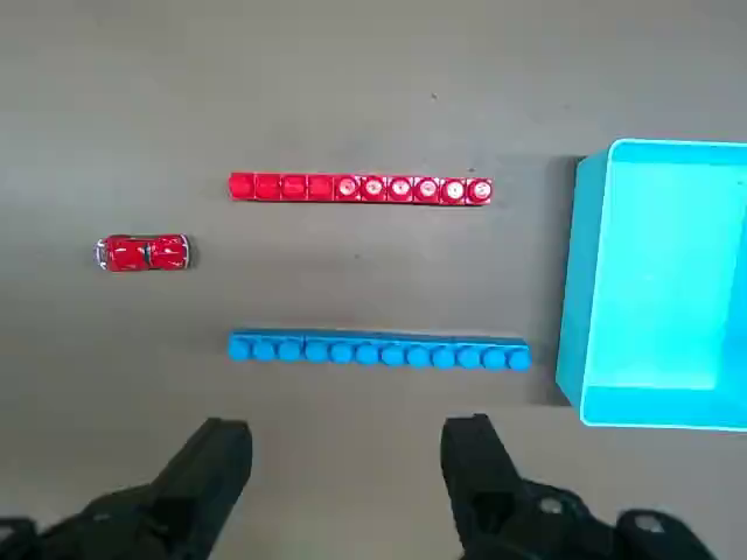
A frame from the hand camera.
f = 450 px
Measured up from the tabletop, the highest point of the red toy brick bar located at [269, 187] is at 50 millimeters.
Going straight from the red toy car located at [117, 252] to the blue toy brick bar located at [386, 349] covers 350 millimeters.
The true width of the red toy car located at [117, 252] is 42 millimeters.
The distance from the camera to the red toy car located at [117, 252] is 549 millimeters.
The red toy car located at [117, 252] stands 37 millimeters high.
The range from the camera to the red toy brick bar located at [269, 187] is 533 millimeters.
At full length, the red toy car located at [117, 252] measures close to 124 millimeters.
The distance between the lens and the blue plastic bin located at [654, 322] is 590 millimeters.
